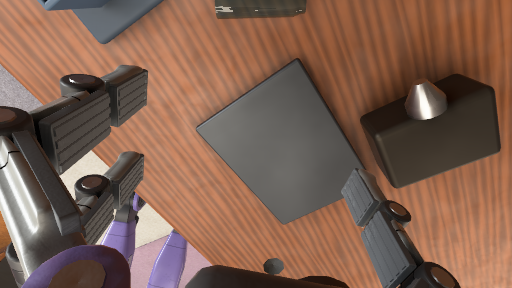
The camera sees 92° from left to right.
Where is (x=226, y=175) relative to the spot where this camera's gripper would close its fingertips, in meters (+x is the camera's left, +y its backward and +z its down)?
(0.042, -0.225, 0.041)

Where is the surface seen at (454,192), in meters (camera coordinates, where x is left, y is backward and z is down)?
(-0.305, -0.381, 0.075)

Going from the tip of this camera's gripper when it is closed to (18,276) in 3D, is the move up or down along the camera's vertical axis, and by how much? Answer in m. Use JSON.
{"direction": "down", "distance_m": 0.042}

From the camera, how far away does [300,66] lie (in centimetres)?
28.1

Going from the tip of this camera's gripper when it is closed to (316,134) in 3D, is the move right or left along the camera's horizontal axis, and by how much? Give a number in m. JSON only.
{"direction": "right", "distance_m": 0.082}

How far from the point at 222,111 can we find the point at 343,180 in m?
0.200

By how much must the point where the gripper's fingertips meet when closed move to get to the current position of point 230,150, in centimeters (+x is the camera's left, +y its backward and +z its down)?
(3.2, -18.7, 0.2)

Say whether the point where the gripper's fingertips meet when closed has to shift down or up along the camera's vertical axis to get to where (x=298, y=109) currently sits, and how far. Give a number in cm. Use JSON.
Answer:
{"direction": "up", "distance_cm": 5.0}

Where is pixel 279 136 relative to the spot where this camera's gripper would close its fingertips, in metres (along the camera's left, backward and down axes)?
(-0.034, -0.174, -0.017)

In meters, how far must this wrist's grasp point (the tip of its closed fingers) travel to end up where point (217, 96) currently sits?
0.180

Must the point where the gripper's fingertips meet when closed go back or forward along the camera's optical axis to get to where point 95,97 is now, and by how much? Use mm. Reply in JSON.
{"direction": "back", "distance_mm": 63}

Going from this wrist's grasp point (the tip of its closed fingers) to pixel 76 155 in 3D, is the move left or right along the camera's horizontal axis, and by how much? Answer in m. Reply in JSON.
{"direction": "left", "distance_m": 0.059}

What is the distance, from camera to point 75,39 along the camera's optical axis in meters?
0.285

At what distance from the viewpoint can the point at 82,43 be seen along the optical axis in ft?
0.943

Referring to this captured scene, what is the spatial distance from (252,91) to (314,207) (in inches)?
8.29

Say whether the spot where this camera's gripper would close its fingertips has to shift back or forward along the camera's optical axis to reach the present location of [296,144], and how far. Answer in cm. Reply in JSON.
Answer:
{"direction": "forward", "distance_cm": 17.9}

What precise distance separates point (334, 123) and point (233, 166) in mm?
150

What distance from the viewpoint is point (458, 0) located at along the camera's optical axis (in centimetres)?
25.4

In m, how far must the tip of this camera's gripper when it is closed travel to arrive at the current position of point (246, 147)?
0.184

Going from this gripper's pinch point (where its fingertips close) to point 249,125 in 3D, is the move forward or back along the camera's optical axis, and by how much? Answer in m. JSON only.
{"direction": "forward", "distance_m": 0.167}
